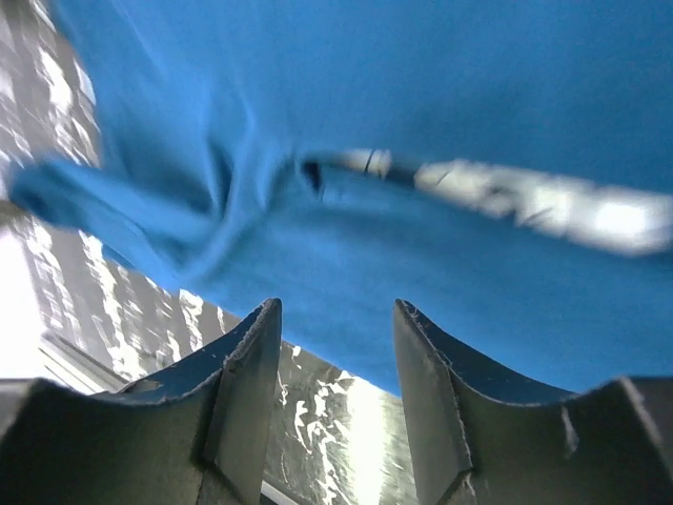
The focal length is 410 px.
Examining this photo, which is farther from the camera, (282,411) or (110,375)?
(110,375)

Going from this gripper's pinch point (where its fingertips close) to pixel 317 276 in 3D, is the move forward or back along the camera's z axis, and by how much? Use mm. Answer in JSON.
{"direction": "forward", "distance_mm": 64}

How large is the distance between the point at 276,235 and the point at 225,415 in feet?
0.492

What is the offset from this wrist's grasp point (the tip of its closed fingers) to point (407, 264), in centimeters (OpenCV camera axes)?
(3.0, -1.6, 2.7)

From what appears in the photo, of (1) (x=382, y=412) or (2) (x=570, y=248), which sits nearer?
(2) (x=570, y=248)

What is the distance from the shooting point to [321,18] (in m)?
0.162

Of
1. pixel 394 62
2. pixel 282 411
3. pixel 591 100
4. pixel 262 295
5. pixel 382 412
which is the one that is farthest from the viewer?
pixel 282 411

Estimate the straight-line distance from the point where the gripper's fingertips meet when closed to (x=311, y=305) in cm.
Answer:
7.3

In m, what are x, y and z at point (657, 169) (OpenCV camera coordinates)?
(0.092, -0.025, 0.118)

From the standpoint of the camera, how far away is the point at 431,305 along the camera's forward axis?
17.5 centimetres

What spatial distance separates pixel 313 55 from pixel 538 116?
0.092 m

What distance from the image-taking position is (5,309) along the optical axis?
0.574 meters

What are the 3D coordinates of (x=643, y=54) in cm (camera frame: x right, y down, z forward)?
(8.4, -5.6, 11.3)

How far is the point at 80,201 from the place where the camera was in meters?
0.252

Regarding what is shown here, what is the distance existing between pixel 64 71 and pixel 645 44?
0.382 m

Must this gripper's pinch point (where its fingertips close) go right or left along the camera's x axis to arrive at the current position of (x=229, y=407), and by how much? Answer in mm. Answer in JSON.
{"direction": "left", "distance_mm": 20}

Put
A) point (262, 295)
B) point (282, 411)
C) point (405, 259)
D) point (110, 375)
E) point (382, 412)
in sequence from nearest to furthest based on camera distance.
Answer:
1. point (405, 259)
2. point (382, 412)
3. point (262, 295)
4. point (282, 411)
5. point (110, 375)

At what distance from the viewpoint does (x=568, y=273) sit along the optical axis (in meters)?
0.139

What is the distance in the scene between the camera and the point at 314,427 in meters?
0.258

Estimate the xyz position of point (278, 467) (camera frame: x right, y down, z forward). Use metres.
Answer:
(-0.046, 0.153, 0.298)

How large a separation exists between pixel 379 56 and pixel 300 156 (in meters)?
0.053

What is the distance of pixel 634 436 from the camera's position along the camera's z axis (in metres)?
0.033

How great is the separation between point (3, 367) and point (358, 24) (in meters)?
0.697

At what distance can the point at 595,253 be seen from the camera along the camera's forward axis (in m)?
0.133

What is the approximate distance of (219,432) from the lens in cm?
7.5

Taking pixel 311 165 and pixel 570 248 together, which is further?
pixel 311 165

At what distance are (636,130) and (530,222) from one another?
0.040 meters
